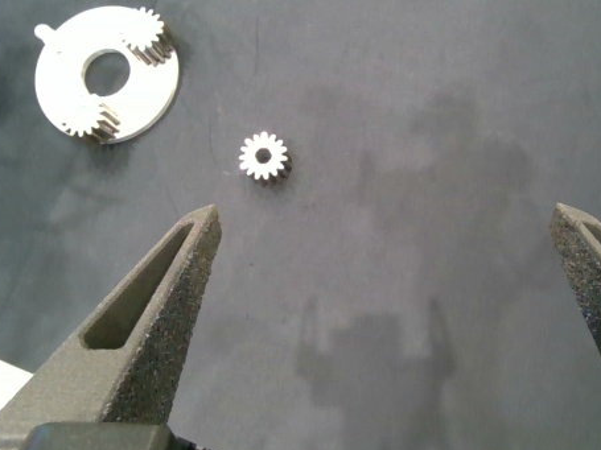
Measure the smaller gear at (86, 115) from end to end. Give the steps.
Physical size ≈ 4.9 cm
Endpoints: (68, 110), (117, 125)
Apparent size = √((117 - 68)² + (125 - 110)²) = 51 px
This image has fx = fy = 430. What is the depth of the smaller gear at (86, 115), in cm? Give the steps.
Distance from the camera = focal length × physical size / apparent size = 430 × 4.9 / 51 = 41.3 cm
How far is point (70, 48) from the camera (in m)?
0.411
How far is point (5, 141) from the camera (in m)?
0.413
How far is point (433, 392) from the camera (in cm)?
36.2
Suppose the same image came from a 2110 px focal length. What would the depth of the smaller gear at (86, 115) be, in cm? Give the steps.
Distance from the camera = focal length × physical size / apparent size = 2110 × 4.9 / 51 = 202.7 cm
